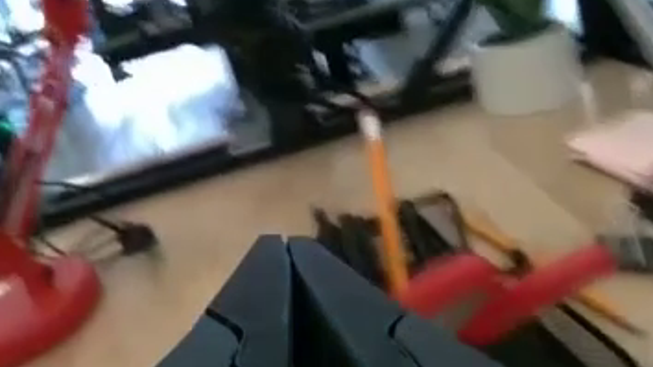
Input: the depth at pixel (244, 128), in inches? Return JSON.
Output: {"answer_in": 30.7}
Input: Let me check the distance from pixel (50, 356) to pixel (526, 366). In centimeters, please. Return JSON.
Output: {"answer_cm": 34.2}
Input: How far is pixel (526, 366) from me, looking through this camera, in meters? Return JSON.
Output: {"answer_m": 0.323}
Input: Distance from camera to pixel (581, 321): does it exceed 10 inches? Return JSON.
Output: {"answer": true}
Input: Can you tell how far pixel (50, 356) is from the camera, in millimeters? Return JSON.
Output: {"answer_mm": 449}
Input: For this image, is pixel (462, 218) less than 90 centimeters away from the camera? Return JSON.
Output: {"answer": true}
